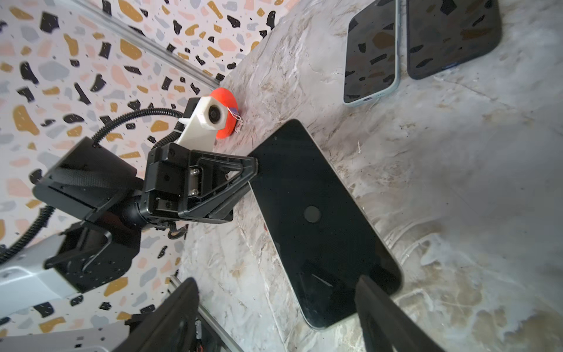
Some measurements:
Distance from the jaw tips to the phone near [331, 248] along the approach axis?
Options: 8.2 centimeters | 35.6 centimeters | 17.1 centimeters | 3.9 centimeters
3.9 centimeters
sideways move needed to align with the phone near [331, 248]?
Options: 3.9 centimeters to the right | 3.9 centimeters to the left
3.9 centimeters to the right
